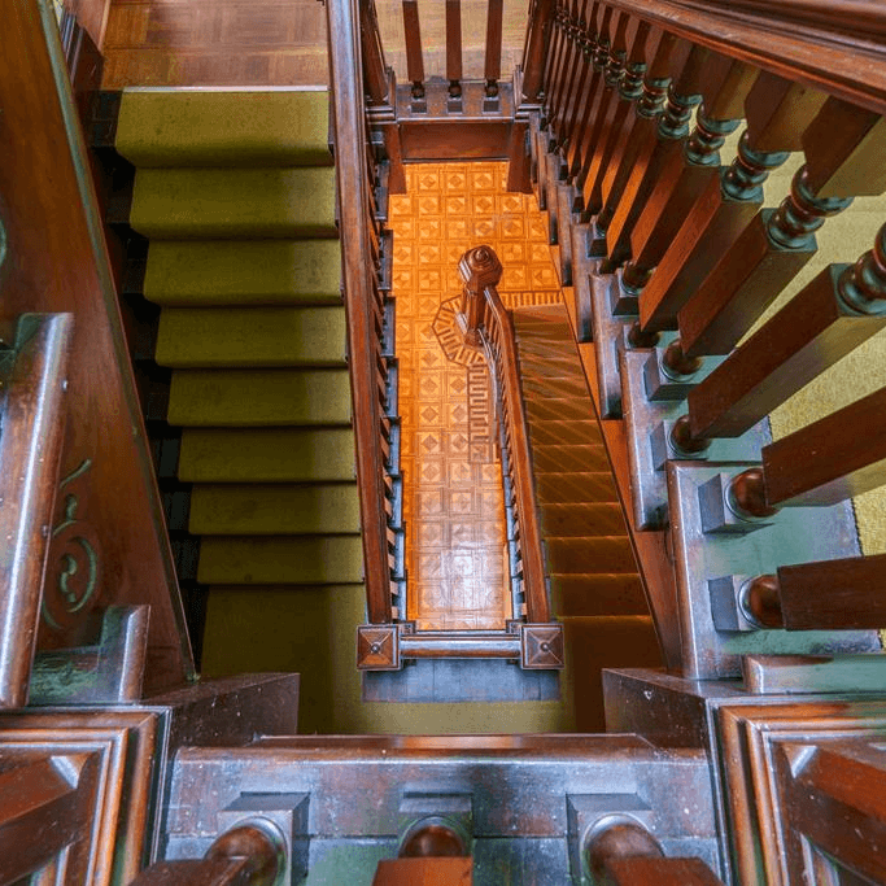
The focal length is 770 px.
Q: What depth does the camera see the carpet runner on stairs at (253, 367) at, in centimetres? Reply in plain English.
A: The range from the camera to the carpet runner on stairs at (253, 367) is 332.5 centimetres.
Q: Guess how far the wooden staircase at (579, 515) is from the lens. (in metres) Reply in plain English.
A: The estimated depth of the wooden staircase at (579, 515) from the camera is 3.861 metres.
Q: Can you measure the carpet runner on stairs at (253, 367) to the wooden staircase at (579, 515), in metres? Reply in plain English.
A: The carpet runner on stairs at (253, 367) and the wooden staircase at (579, 515) sit about 1.726 metres from each other.
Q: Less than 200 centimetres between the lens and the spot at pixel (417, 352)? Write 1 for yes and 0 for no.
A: 0
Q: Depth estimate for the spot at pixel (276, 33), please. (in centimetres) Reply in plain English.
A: The depth of the spot at pixel (276, 33) is 360.9 centimetres.
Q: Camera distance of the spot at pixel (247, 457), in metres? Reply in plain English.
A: The distance from the camera to the spot at pixel (247, 457) is 3.376 metres.
